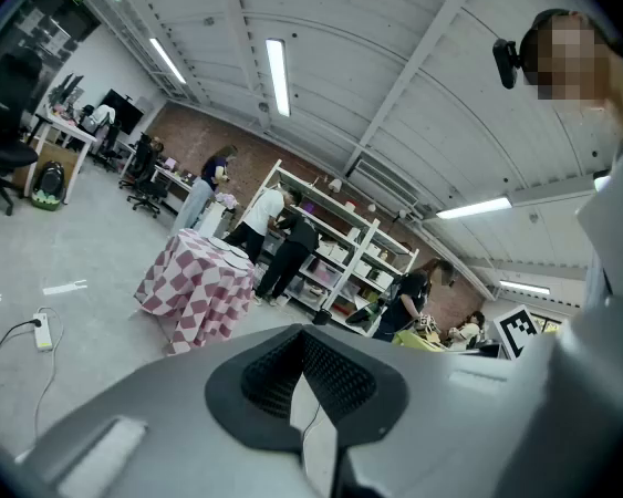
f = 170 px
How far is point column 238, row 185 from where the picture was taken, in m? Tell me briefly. The z-distance from the camera to point column 238, row 185 is 3.161 metres.
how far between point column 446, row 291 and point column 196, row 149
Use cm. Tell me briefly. distance from point column 446, row 291 to point column 196, row 149 is roughly 702.5 centimetres
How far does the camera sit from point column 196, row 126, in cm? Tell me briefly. Point column 196, row 126 lies at roughly 301.7 centimetres from the camera.
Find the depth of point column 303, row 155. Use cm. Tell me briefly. Point column 303, row 155 sits 318.8 centimetres from the camera.
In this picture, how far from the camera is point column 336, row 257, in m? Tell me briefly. Point column 336, row 257 lies at roughly 2.731 metres from the camera.
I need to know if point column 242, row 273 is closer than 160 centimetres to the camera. yes
